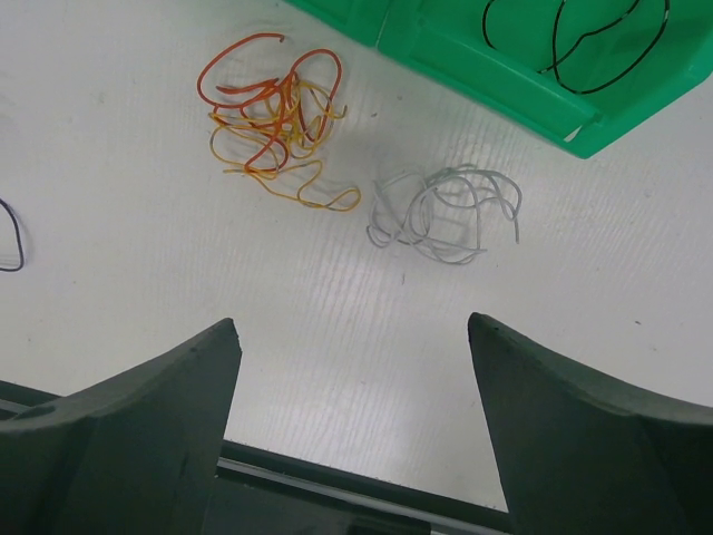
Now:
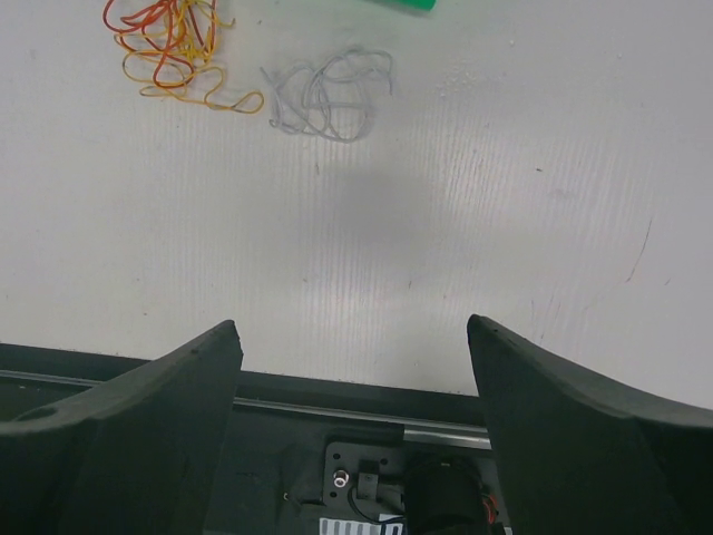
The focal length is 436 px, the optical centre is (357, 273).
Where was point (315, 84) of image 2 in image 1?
[423, 194]
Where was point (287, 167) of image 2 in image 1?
[371, 272]
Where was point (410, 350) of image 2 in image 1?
[455, 463]
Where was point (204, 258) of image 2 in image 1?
[258, 343]
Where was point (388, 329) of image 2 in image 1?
[438, 441]
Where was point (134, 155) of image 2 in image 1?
[200, 227]
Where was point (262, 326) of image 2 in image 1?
[307, 416]
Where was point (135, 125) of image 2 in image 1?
[207, 196]
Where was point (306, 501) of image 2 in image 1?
out of view
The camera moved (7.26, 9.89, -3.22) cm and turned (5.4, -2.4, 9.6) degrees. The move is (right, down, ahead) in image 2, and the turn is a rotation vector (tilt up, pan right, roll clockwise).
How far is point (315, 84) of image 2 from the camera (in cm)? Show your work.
Same point in image 1: (423, 194)
Lens distortion: small
With the camera's turn undone = (423, 194) rotated by (-5.4, 2.4, -9.6) degrees = (430, 224)
Shift in y = 224 − 84 = 140 px
Pixels from centre = 224 − 273 = -49 px
Depth = (focal length × move down − pixels from centre × move ahead) ÷ shift = (436 × 9.89 − (-49) × (-3.22)) ÷ 140 = (4312.04 − 157.78) ÷ 140 = 4154.26 ÷ 140 = 29.7 cm
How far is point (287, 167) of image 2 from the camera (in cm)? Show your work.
Same point in image 1: (371, 272)
Lens distortion: small
With the camera's turn undone = (371, 272) rotated by (-5.4, 2.4, -9.6) degrees = (392, 309)
Shift in y = 309 − 167 = 142 px
Pixels from centre = 309 − 273 = 36 px
Depth = (focal length × move down − pixels from centre × move ahead) ÷ shift = (436 × 9.89 − 36 × (-3.22)) ÷ 142 = (4312.04 − (-115.92)) ÷ 142 = 4427.96 ÷ 142 = 31.2 cm
